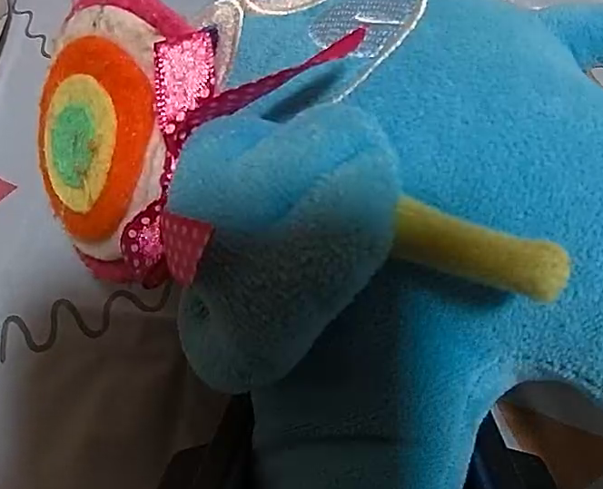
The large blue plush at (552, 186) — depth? 7.4 centimeters.
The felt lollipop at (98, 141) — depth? 9.2 centimeters.
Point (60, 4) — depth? 20.1 centimeters.
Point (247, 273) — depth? 7.6 centimeters.
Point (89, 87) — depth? 9.2 centimeters.
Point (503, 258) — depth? 6.9 centimeters.
